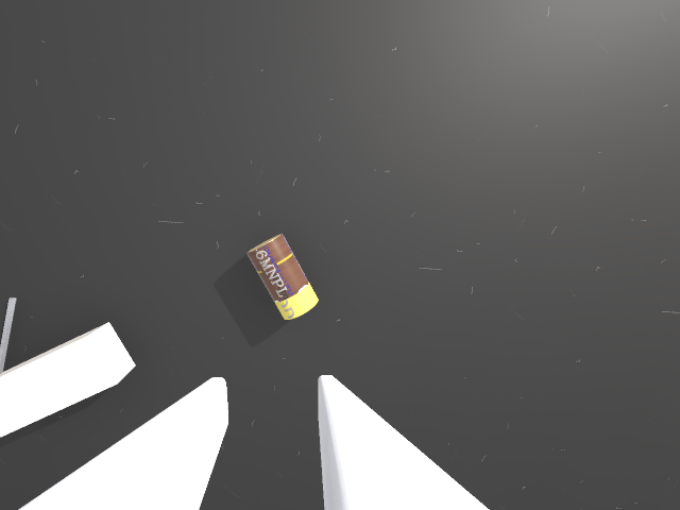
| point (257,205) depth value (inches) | 8.6 |
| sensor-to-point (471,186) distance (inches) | 9.2 |
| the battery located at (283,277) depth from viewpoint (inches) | 8.0 |
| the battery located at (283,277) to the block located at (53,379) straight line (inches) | 6.4 |
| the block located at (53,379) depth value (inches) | 7.9 |
